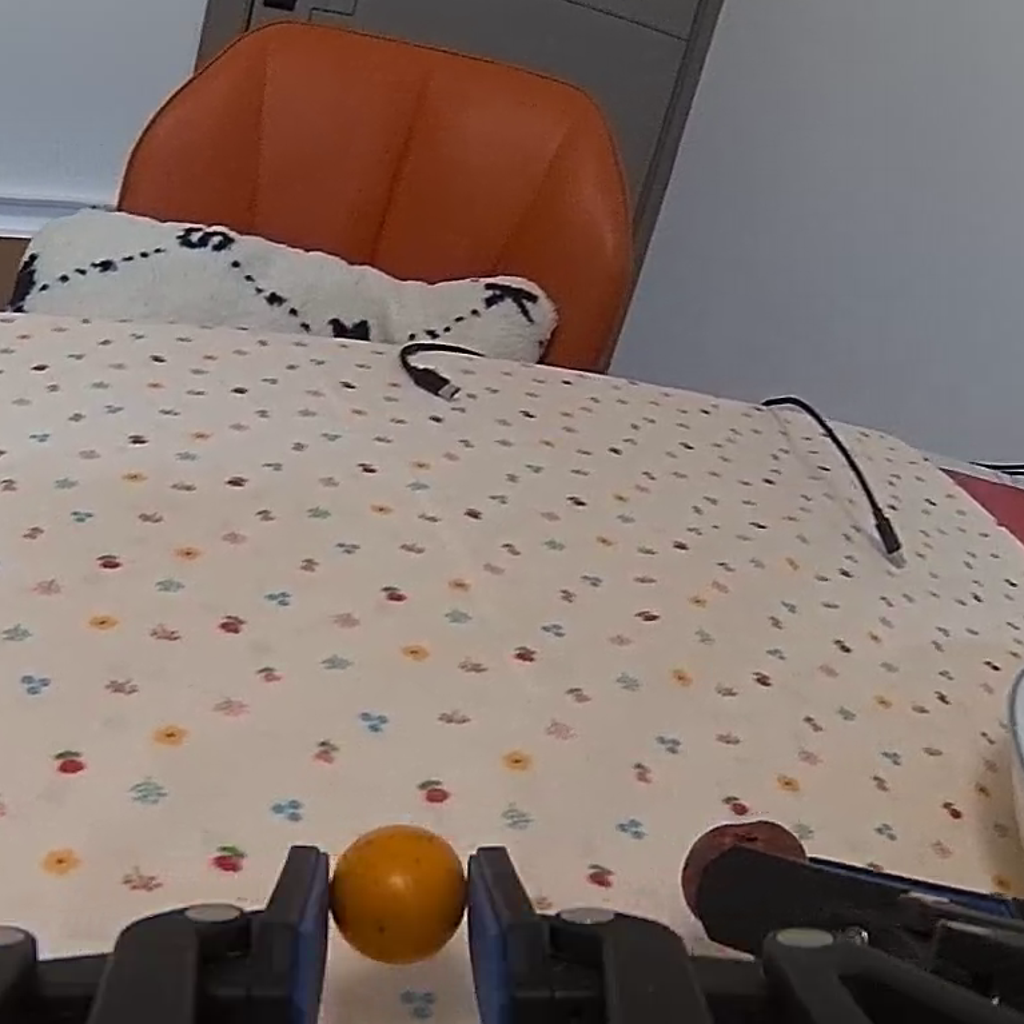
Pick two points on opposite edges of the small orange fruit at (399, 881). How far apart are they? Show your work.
Physical size ≈ 2.2 cm
Edge pixels: (399, 824), (399, 964)
Size in the image = 964 - 824 = 140 px
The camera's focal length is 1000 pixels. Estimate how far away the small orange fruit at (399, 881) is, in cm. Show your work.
Distance = focal length * physical size / size in the image = 1000 * 2.2 / 140 = 15.7 cm
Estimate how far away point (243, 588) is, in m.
0.296
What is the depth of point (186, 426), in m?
0.380
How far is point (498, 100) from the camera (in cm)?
85.3
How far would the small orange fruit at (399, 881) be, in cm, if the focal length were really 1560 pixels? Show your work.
Distance = focal length * physical size / size in the image = 1560 * 2.2 / 140 = 24.5 cm
